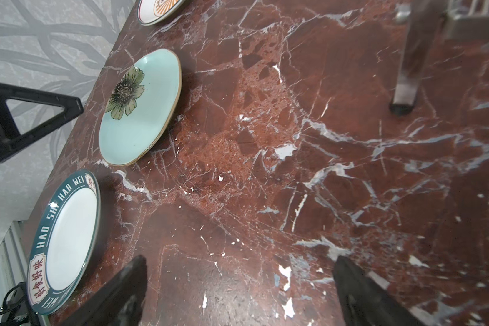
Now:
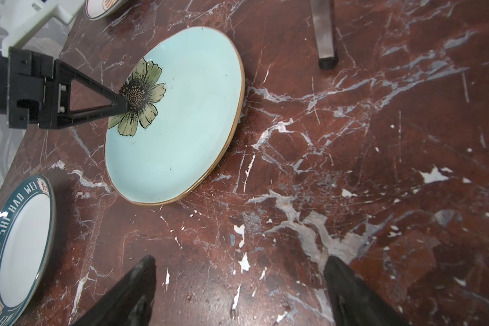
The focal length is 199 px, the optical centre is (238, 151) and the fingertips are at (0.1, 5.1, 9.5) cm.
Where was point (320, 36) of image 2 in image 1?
[402, 78]
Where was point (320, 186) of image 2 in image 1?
[383, 246]
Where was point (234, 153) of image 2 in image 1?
[283, 187]
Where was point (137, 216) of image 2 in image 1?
[177, 230]
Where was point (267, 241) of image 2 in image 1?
[315, 291]
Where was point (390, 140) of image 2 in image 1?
[477, 212]
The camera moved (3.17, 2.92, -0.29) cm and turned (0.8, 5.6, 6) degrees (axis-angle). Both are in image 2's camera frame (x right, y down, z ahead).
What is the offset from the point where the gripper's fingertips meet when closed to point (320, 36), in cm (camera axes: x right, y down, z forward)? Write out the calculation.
Same point in image 1: (402, 78)
Lens distortion: small
Without the rotation = (402, 78) rotated by (-0.8, -5.6, -6) degrees = (363, 71)
Parallax in x = 363 - 320 = 43 px
Pixels from centre = 363 - 238 = 125 px
Depth = (focal length * move right - pixels from centre * move ahead) / parallax = (199 * 3.17 - 125 * (-0.29)) / 43 = (630.83 - (-36.25)) / 43 = 667.08 / 43 = 15.5 cm
Right of the camera ~ 6.4 cm
Down from the camera ~ -8.4 cm
Offset = (right, down, depth) - fingertips = (6.4, -8.4, 15.5) - (0.1, 5.1, 9.5) = (6.3, -13.5, 6.0) cm
If I closed now, would that point be between the fingertips? no
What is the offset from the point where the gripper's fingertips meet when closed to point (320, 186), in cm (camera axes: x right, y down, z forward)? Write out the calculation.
Same point in image 1: (383, 246)
Lens distortion: small
Without the rotation = (383, 246) rotated by (-0.8, -5.6, -6) degrees = (364, 229)
Parallax in x = 364 - 320 = 44 px
Pixels from centre = 364 - 238 = 126 px
Depth = (focal length * move right - pixels from centre * move ahead) / parallax = (199 * 3.17 - 126 * (-0.29)) / 44 = (630.83 - (-36.54)) / 44 = 667.37 / 44 = 15.2 cm
Right of the camera ~ 6.3 cm
Down from the camera ~ 2.5 cm
Offset = (right, down, depth) - fingertips = (6.3, 2.5, 15.2) - (0.1, 5.1, 9.5) = (6.2, -2.6, 5.7) cm
If I closed now, would that point be between the fingertips? no
